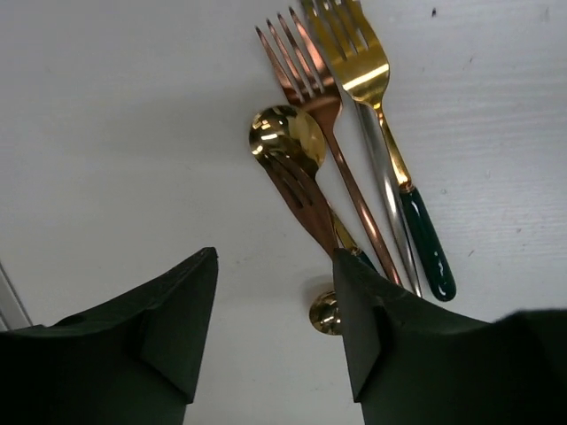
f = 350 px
How far into the scene is the teal handle @ (427, 243), counting from the camera? Reply in plain English.
=> 200 mm.
depth from camera for the copper fork @ (310, 88)
Reply in plain English.
=> Somewhere near 183 mm.
Guess how far the spot at pixel (540, 95) is from the lens. Reply in plain English.
=> 170 mm, roughly.
please estimate depth for the gold spoon @ (282, 133)
Reply in plain English.
=> 182 mm.
